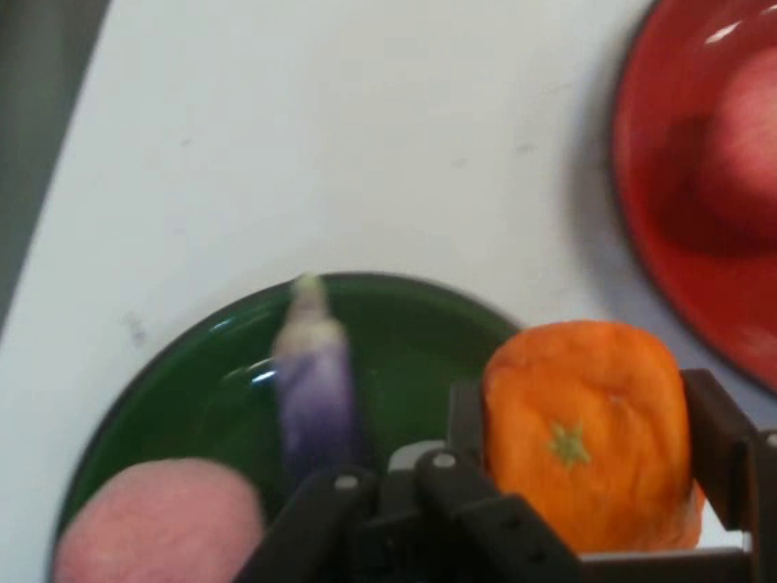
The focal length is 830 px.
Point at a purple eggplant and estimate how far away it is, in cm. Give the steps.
Location: (314, 387)
Opposite edges: (275, 383), (351, 373)
Apparent size = √((351 − 275)² + (383 − 373)²) = 77 px
Physical size ≈ 3.0 cm
Depth = focal length × physical size ÷ apparent size = 830 × 3.0 ÷ 77 = 32.3 cm
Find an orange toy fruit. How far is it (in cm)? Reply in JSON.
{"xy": [590, 434], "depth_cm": 16.0}
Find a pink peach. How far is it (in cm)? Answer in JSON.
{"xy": [156, 535], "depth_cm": 29.0}
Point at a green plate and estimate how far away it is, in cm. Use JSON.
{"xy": [415, 328], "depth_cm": 35.0}
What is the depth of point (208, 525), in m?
0.299
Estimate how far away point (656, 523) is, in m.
0.155
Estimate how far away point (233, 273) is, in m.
0.373
